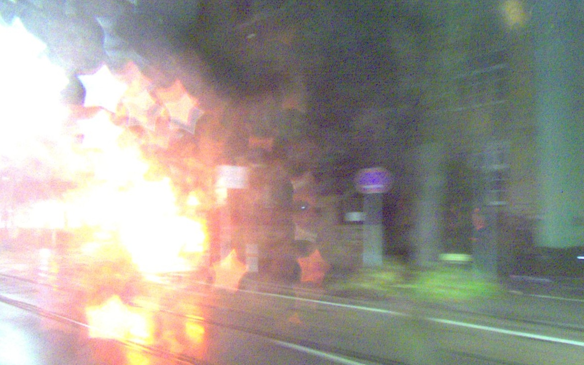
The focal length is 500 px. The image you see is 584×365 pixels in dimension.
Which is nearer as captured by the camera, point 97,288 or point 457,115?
point 97,288

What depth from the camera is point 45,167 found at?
51.6m

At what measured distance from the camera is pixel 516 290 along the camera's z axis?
35.0 ft

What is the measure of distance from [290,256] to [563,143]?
1265 centimetres

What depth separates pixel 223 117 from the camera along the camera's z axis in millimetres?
33327

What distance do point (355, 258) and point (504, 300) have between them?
24.6ft

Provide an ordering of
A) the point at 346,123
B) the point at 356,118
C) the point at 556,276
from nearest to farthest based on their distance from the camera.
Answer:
the point at 556,276 → the point at 346,123 → the point at 356,118

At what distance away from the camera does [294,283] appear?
563 inches

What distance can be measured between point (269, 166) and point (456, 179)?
17.1m

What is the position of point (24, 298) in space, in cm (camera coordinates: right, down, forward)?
(-557, 238, 1073)

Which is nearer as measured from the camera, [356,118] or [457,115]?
[356,118]

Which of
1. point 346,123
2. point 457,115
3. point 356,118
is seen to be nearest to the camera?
point 346,123

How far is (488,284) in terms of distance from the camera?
10.2 meters

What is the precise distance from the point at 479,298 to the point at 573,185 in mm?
14837

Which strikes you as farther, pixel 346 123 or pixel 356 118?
pixel 356 118

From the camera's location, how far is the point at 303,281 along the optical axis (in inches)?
562

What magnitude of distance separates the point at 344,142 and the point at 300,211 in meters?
7.52

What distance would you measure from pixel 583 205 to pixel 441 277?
16111 millimetres

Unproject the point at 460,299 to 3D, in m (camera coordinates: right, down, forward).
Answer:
(3.32, 2.24, 9.46)

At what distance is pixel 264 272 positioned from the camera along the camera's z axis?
1671 centimetres

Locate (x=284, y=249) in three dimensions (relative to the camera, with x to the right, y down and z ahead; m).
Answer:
(-0.27, 2.56, 19.55)

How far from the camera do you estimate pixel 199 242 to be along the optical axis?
13227mm

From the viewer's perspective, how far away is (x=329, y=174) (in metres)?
15.6
